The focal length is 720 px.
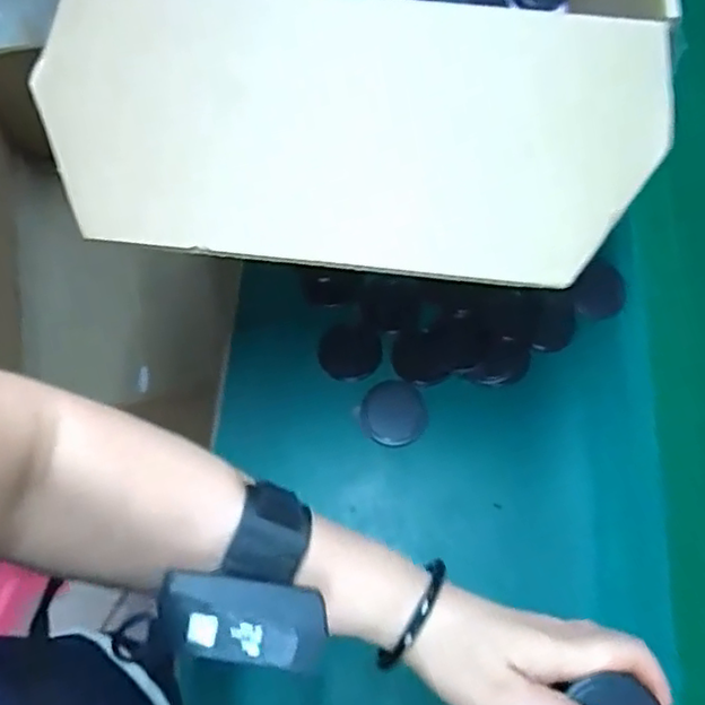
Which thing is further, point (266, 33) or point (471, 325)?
point (471, 325)

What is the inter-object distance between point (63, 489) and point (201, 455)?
2.51 inches

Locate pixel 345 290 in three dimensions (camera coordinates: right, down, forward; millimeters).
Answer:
(-6, -52, 603)

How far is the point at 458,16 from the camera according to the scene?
17.64 inches

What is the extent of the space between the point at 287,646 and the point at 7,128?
1158 millimetres

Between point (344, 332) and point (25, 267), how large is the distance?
805 millimetres

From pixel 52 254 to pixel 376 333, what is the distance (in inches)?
31.47

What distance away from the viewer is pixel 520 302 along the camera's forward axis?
1.939 ft

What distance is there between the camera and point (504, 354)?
58.2 centimetres

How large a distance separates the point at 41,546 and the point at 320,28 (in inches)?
13.20

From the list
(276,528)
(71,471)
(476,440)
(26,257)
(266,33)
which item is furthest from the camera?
(26,257)

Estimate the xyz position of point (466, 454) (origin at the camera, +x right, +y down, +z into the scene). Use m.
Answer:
(0.088, 0.080, 0.559)

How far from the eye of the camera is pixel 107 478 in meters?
0.31

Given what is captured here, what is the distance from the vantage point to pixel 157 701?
45.1 centimetres

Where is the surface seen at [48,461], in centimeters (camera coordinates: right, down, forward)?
(-12.6, 4.5, 29.7)

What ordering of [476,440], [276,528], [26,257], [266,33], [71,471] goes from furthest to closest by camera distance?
[26,257] → [476,440] → [266,33] → [276,528] → [71,471]

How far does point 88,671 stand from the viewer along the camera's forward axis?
0.42 meters

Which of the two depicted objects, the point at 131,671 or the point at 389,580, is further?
the point at 131,671

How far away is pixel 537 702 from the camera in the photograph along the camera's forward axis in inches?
13.10

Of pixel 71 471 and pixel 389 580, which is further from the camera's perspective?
pixel 389 580

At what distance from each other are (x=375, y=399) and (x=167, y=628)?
12.29 inches

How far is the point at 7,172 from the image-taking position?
1.20m

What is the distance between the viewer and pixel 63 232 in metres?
1.18
